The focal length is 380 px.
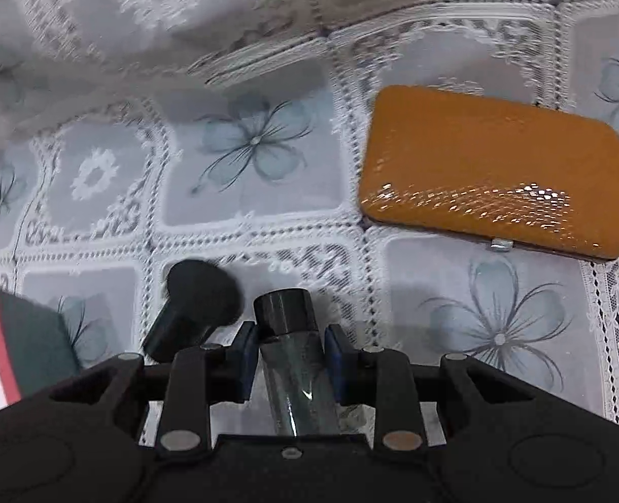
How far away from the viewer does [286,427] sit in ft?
0.44

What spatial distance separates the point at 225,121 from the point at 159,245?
0.09 m

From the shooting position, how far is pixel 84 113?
0.22 m

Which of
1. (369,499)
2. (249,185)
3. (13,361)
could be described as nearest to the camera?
(369,499)

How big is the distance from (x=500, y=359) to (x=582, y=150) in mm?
116

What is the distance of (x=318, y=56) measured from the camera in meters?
0.18

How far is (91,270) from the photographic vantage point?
8.45 inches

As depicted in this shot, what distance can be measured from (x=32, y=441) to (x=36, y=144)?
0.29 m

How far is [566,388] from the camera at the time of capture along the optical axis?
0.14m

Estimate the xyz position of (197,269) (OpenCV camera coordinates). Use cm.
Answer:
(-5.2, 0.8, 17.1)

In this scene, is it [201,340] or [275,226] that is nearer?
[201,340]

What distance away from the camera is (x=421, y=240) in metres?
0.18

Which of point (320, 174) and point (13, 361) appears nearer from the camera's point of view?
point (13, 361)

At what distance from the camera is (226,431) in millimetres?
169

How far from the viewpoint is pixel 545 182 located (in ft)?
0.53

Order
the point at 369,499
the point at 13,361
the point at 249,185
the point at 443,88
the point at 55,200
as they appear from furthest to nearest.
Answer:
1. the point at 55,200
2. the point at 249,185
3. the point at 443,88
4. the point at 13,361
5. the point at 369,499

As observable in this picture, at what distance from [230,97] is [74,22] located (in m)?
0.10

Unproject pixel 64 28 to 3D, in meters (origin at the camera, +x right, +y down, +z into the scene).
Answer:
(-0.119, -0.110, 0.134)

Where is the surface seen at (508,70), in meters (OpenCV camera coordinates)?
(0.105, -0.093, 0.162)

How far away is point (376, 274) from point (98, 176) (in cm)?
20.2

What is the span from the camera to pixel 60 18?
0.426ft

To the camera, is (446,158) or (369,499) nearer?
(369,499)

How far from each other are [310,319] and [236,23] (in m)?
0.14
